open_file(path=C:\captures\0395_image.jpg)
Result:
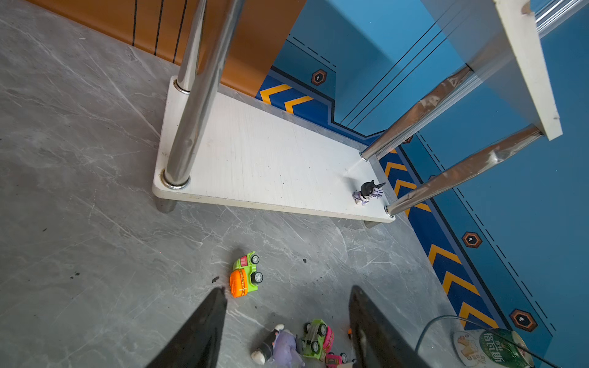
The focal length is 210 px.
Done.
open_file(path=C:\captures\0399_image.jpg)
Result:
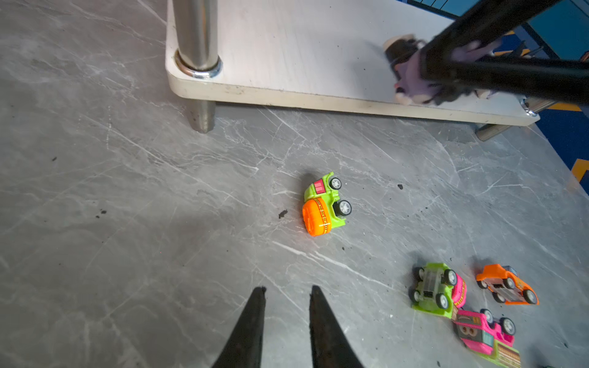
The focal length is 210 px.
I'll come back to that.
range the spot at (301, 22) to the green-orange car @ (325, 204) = 0.172 m
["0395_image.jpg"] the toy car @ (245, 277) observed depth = 0.267 m
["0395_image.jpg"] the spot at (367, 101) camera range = 0.685 m
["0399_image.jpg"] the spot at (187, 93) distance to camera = 0.147 m
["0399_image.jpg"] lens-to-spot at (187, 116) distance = 0.200 m
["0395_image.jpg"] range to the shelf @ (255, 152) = 0.337 m
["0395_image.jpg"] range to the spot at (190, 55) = 0.277 m
